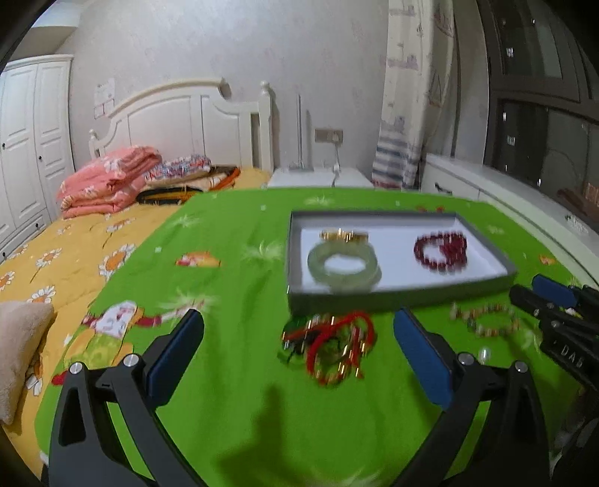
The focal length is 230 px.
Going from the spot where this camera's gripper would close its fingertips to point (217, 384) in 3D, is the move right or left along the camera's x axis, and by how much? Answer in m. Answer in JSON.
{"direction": "left", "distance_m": 0.062}

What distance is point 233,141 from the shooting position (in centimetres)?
130.9

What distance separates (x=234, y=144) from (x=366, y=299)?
1.397 metres

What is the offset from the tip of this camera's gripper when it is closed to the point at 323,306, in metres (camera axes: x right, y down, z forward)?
(0.022, 0.018, 0.068)

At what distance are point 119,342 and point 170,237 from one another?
208mm

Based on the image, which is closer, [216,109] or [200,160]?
[200,160]

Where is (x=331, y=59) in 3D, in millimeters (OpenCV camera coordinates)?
(199, -1140, 1055)

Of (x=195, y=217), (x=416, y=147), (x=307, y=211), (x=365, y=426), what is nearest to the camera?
(x=365, y=426)

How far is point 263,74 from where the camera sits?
111.7cm

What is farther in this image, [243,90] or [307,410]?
[243,90]

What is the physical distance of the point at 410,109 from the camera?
2.987ft

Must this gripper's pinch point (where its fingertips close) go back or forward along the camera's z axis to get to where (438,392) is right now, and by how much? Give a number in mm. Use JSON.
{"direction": "back", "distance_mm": 71}

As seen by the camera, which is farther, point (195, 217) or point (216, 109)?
point (216, 109)

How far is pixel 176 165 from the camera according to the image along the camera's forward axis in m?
1.011

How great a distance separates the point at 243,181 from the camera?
1.182m

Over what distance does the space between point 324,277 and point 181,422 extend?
18.8 cm

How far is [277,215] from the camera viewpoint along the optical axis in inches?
15.67

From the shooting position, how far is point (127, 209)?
98.1cm

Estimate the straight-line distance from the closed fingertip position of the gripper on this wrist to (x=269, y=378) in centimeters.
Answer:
7.2

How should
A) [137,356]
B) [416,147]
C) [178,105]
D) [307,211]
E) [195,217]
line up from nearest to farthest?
1. [137,356]
2. [307,211]
3. [195,217]
4. [416,147]
5. [178,105]

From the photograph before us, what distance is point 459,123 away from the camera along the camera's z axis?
789 millimetres

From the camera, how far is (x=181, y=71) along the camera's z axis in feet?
3.476

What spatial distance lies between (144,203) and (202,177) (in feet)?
1.168

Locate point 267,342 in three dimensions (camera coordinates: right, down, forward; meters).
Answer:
(-0.027, 0.081, 0.183)

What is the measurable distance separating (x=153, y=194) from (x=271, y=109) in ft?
2.710

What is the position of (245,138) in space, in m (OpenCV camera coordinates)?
(-0.333, -0.668, 1.300)

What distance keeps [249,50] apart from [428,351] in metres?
1.615
